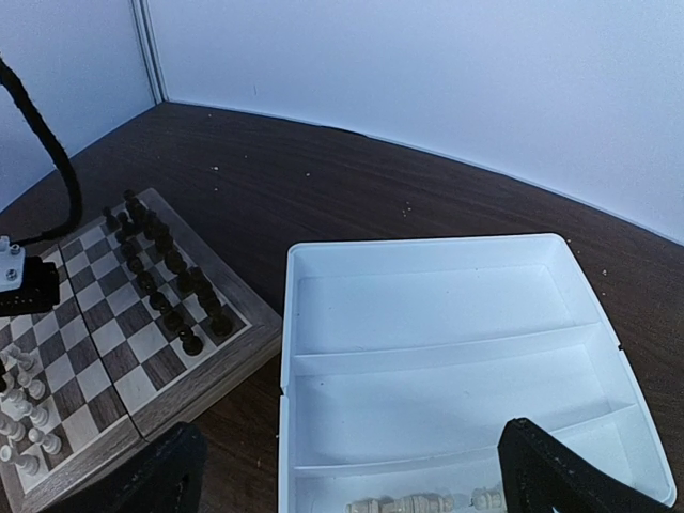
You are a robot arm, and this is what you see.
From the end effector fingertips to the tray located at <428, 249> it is 10 in.
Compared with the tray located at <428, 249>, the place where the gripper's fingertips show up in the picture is lower.
